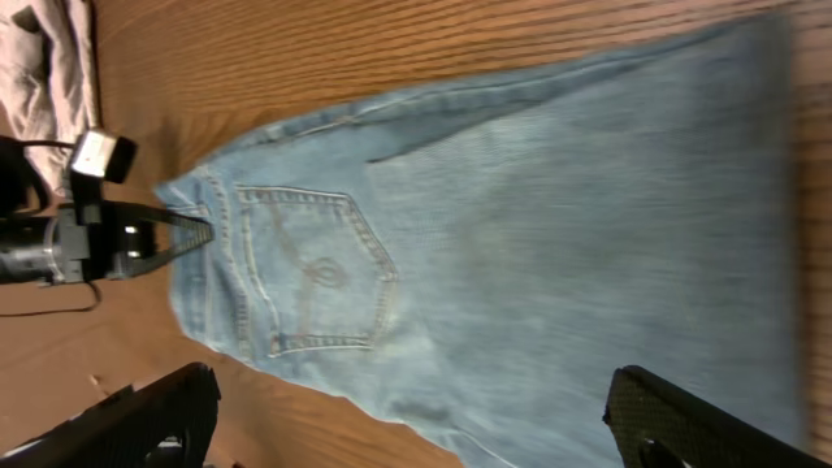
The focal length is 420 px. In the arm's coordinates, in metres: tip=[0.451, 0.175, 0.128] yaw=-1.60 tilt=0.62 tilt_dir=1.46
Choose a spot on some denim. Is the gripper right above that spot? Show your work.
Denim: at (503, 233)
Spot straight below the gripper: (581, 220)
Error right in the image ~ -0.039 m
Error up in the image ~ -0.016 m
Image right, in the arm's axes = (cos(yaw), sin(yaw)) = (cos(-1.60), sin(-1.60)) = (-0.029, -1.000)
Image up, in the arm's axes = (-sin(yaw), cos(yaw)) = (1.000, -0.029)
Move = error right * image right + error up * image up = -0.039 * (-0.029, -1.000) + (-0.016) * (1.000, -0.029) = (-0.015, 0.039) m
Goal = tip + move = (0.451, 0.175) + (-0.015, 0.039) = (0.436, 0.214) m
Length of the move = sqrt((-0.015)**2 + 0.039**2) = 0.042 m
Lined up (within 0.02 m)? 0.042 >= 0.02, so no
